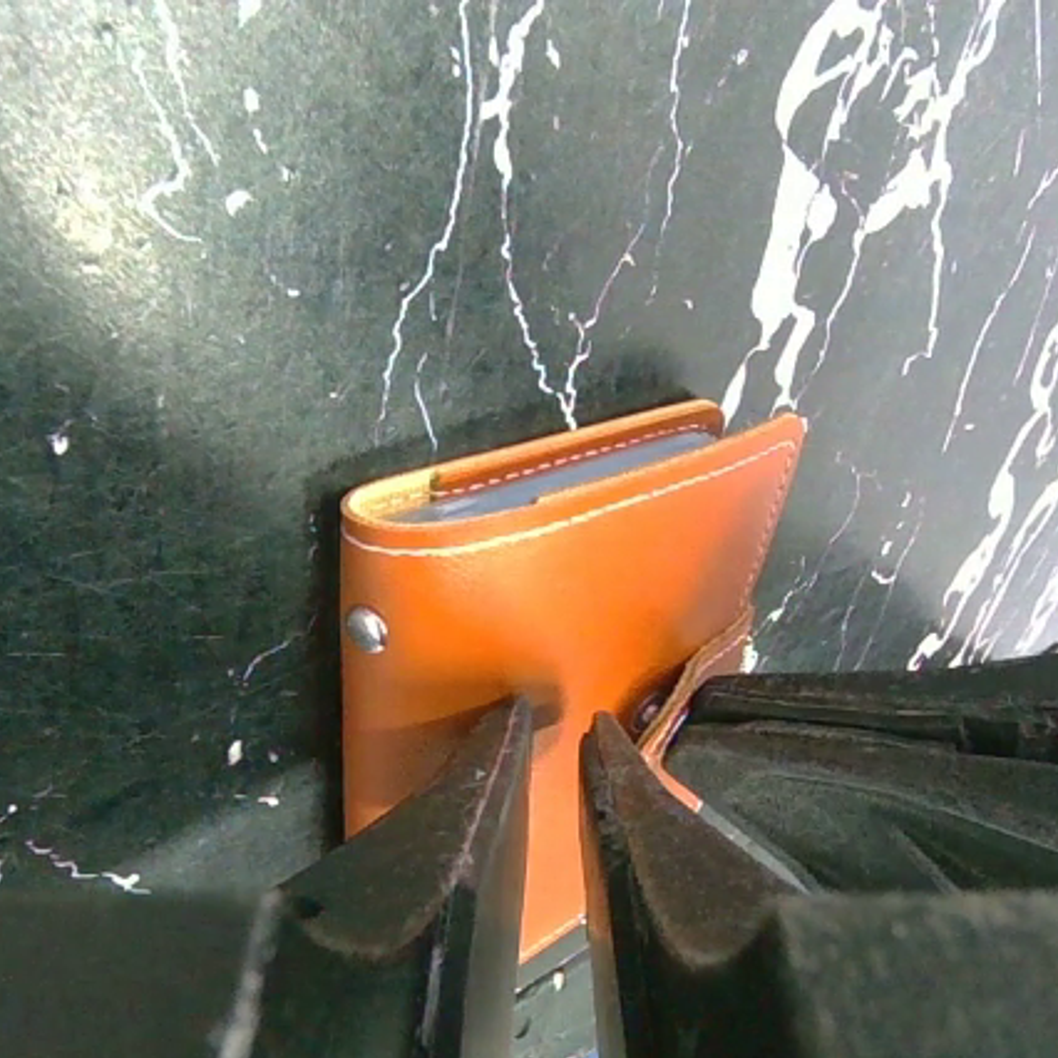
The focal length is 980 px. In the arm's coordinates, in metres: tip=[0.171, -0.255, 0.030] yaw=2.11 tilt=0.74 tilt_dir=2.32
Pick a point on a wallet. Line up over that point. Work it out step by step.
Wallet: pixel (569, 572)
Spot straight below the gripper: (541, 720)
Gap right in the image ≈ 0.005 m
Gap up in the image ≈ 0.027 m
Image right, in the arm's axes = (cos(yaw), sin(yaw)) = (cos(2.11), sin(2.11)) = (-0.513, 0.858)
Image up, in the arm's axes = (-sin(yaw), cos(yaw)) = (-0.858, -0.513)
Move = gap right × image right + gap up × image up = 0.005 × (-0.513, 0.858) + 0.027 × (-0.858, -0.513) = (-0.026, -0.010) m
Goal = tip + move = (0.171, -0.255) + (-0.026, -0.010) = (0.145, -0.265) m
Distance to move = √((-0.026)² + (-0.010)²) = 0.028 m
Lined up before moving (within 0.02 m)? 0.028 ≥ 0.02, so no
